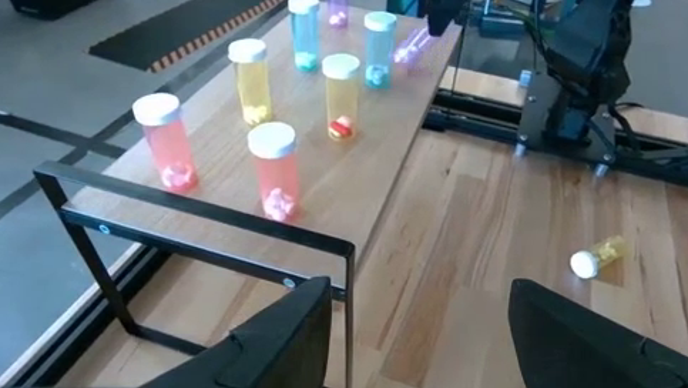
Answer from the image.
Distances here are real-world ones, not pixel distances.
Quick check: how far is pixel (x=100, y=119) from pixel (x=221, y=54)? about 0.75 metres
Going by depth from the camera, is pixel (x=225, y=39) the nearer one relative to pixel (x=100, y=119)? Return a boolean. false
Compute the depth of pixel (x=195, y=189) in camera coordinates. about 0.33 metres
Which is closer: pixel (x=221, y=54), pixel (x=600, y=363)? pixel (x=600, y=363)
